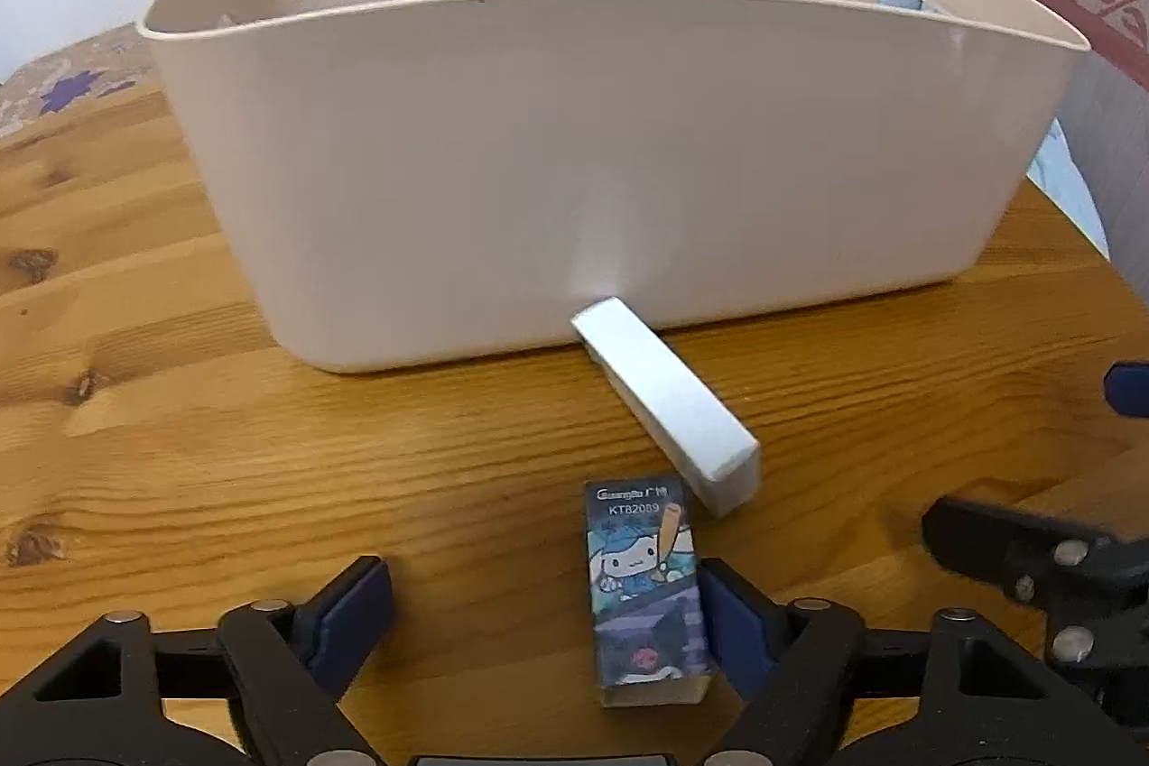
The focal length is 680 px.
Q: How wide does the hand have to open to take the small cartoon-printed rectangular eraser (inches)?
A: 0.9 inches
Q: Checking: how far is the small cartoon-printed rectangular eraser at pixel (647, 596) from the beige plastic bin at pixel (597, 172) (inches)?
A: 3.7 inches
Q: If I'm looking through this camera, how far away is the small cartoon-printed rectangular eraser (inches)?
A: 5.3 inches
